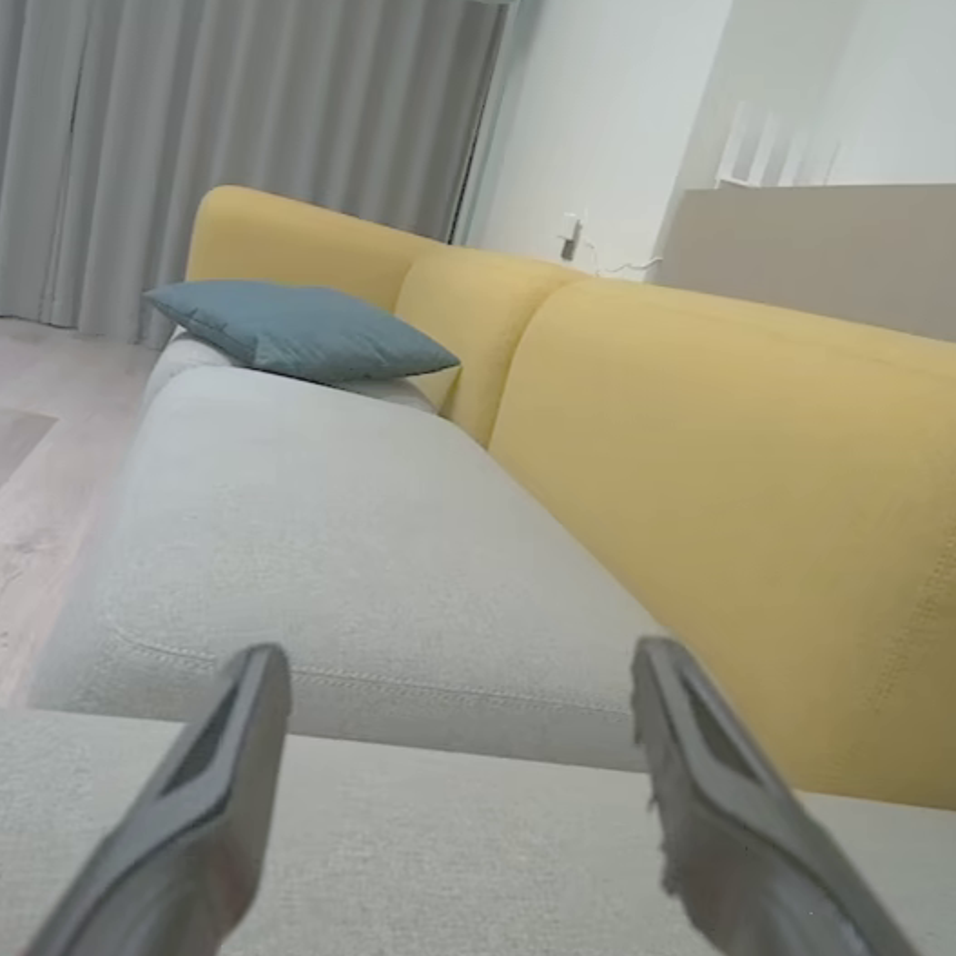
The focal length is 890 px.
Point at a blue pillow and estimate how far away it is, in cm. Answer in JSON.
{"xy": [303, 332], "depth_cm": 165.3}
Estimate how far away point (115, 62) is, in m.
3.145
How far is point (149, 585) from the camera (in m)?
0.666
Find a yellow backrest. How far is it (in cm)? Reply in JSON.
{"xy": [900, 514], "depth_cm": 69.4}
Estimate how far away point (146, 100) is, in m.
3.215
